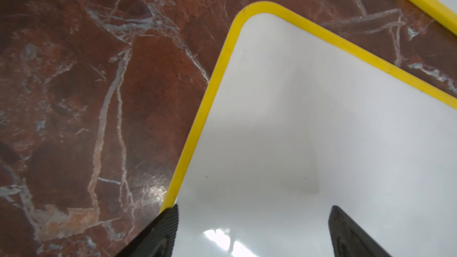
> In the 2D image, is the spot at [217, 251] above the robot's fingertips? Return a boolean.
false
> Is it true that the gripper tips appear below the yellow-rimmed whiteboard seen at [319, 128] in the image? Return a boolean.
true
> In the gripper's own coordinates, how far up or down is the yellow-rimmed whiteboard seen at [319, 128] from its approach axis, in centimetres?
3.3 cm up
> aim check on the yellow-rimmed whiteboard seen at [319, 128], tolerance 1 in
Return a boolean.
false
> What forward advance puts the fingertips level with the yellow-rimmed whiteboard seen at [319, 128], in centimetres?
3.2 cm
